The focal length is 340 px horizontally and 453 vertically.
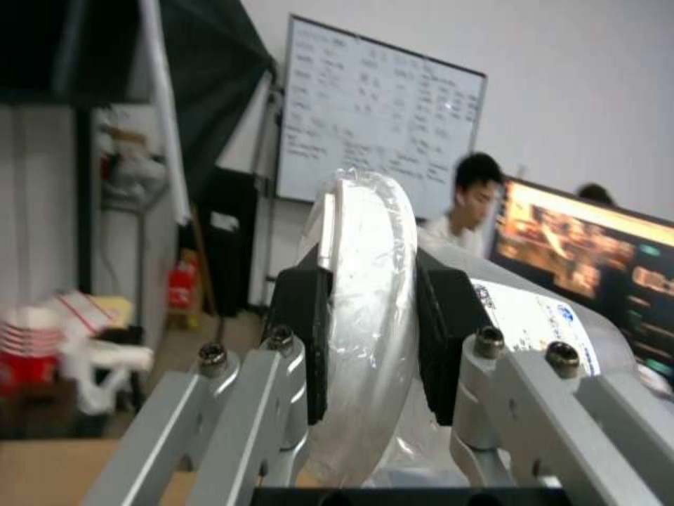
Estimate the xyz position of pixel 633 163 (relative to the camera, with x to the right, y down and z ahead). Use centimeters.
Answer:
(255.9, -58.2, 291.8)

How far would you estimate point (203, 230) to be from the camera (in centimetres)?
248.4

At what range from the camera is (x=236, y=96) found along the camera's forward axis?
108.0cm

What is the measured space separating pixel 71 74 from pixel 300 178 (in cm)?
166.6

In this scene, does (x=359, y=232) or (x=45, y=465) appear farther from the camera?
(x=45, y=465)

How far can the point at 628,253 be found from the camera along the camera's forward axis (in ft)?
3.383

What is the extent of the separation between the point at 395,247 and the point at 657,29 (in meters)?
3.838

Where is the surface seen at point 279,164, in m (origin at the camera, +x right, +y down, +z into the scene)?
(-0.398, -0.450, 2.296)

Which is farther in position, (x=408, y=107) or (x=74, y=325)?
(x=408, y=107)

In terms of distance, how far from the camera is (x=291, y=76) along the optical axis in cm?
219.0

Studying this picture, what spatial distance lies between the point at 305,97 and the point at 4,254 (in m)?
1.757

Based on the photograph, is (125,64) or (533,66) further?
(533,66)

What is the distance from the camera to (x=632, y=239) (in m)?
1.026

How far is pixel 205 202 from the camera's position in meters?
2.420

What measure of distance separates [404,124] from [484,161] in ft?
3.281

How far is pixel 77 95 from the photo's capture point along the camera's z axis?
0.743m

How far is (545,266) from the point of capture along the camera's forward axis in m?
1.111
